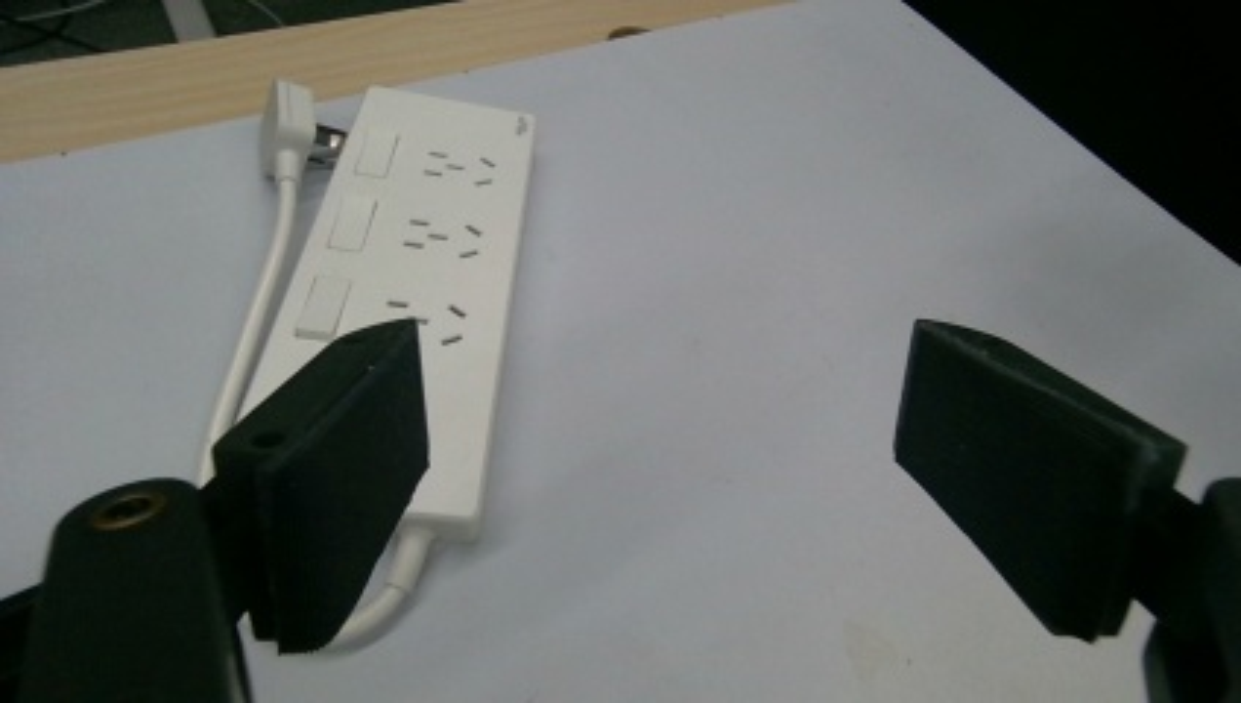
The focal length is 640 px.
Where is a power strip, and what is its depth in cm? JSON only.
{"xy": [417, 232], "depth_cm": 27.2}
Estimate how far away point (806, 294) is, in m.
0.33
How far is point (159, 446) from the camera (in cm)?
22.7
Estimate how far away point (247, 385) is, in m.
0.24
